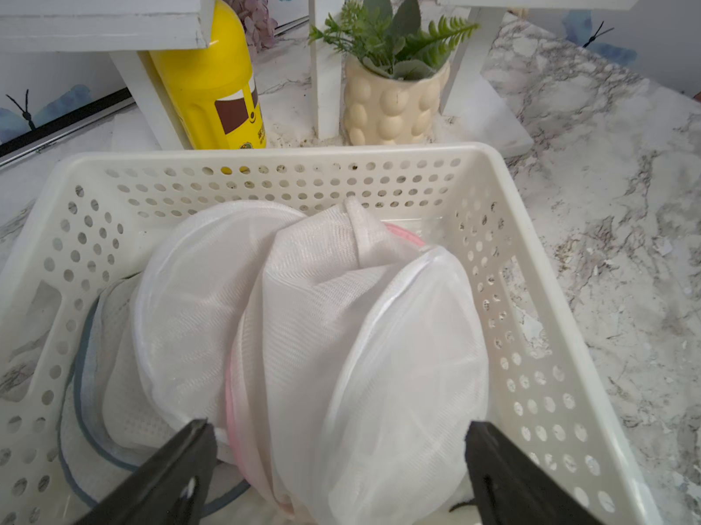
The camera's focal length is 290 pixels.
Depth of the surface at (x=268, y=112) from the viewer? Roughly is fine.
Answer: Approximately 35 cm.
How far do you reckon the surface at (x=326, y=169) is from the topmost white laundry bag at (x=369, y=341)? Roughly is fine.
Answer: They're about 14 cm apart.
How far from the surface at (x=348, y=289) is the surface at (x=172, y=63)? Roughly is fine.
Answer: I get 19 cm.
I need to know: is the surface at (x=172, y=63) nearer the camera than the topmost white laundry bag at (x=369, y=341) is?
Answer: No
